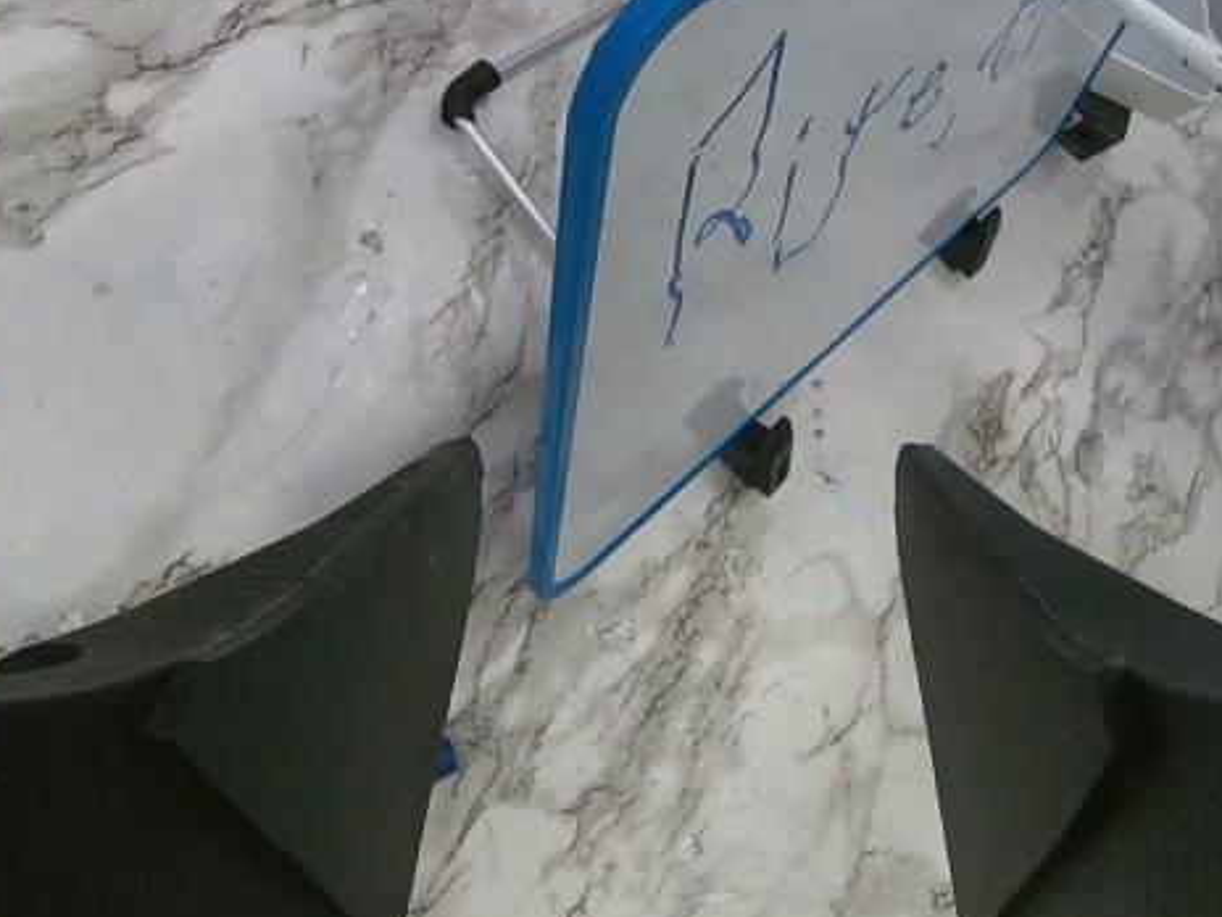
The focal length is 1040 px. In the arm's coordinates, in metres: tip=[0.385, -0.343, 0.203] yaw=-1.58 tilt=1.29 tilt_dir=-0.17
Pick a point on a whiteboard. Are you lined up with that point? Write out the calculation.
Whiteboard: at (838, 80)
Where the gripper would land if it went straight down: (415, 605)
Gap right in the image: about 0.036 m
Gap up in the image: about 0.084 m
Image right, in the arm's axes = (cos(yaw), sin(yaw)) = (cos(-1.58), sin(-1.58)) = (-0.009, -1.000)
Image up, in the arm's axes = (-sin(yaw), cos(yaw)) = (1.000, -0.009)
Move = gap right * image right + gap up * image up = 0.036 * (-0.009, -1.000) + 0.084 * (1.000, -0.009) = (0.084, -0.037) m
Goal = tip + move = (0.385, -0.343) + (0.084, -0.037) = (0.469, -0.380) m
Distance to move = sqrt(0.084^2 + (-0.037)^2) = 0.092 m
Lined up (within 0.02 m)? 0.092 >= 0.02, so no
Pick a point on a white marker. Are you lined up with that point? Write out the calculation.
White marker: at (1202, 54)
Where the gripper would land if it went straight down: (415, 605)
Gap right in the image: about 0.176 m
Gap up in the image: about 0.150 m
Image right, in the arm's axes = (cos(yaw), sin(yaw)) = (cos(-1.58), sin(-1.58)) = (-0.009, -1.000)
Image up, in the arm's axes = (-sin(yaw), cos(yaw)) = (1.000, -0.009)
Move = gap right * image right + gap up * image up = 0.176 * (-0.009, -1.000) + 0.150 * (1.000, -0.009) = (0.148, -0.177) m
Goal = tip + move = (0.385, -0.343) + (0.148, -0.177) = (0.533, -0.520) m
Distance to move = sqrt(0.148^2 + (-0.177)^2) = 0.231 m
Lined up (within 0.02 m)? 0.231 >= 0.02, so no
